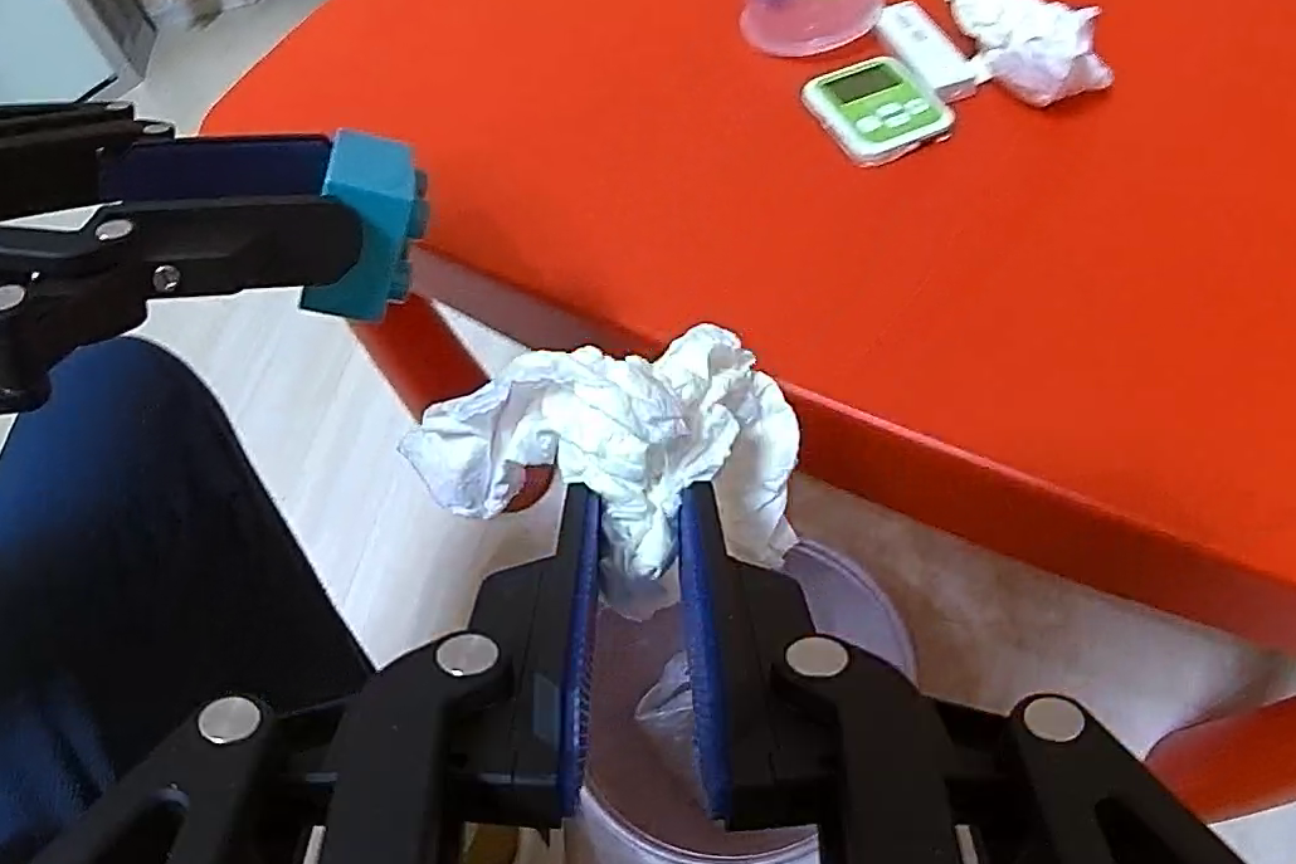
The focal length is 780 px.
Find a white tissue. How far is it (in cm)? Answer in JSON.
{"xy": [634, 432], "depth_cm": 11.6}
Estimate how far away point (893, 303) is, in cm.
21.3
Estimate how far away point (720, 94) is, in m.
0.287
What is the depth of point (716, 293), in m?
0.230
